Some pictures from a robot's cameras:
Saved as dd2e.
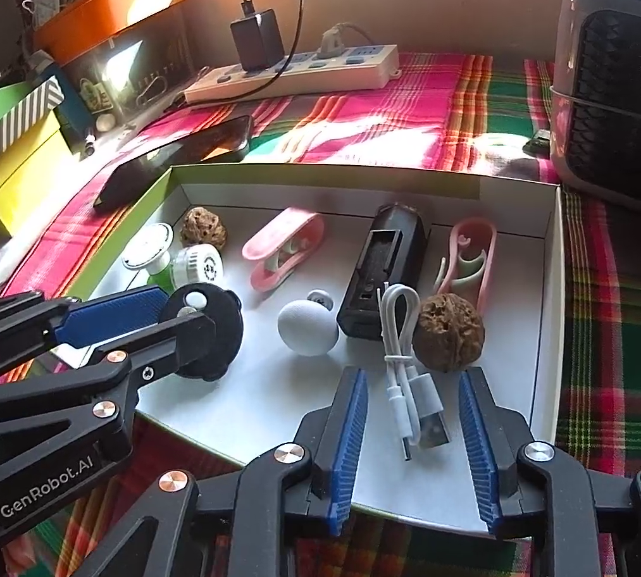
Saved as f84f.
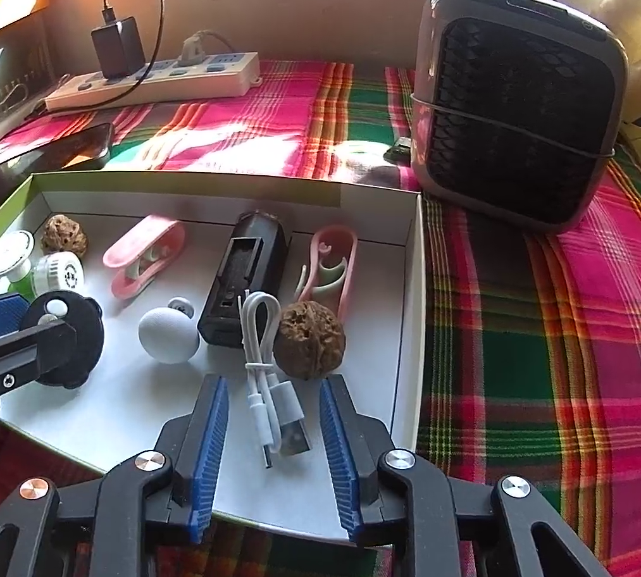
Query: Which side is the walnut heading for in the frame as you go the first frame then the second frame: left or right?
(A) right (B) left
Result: B
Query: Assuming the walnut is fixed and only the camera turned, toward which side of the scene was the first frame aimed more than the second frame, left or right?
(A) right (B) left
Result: B
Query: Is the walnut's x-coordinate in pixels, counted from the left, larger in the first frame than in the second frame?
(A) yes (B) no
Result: A
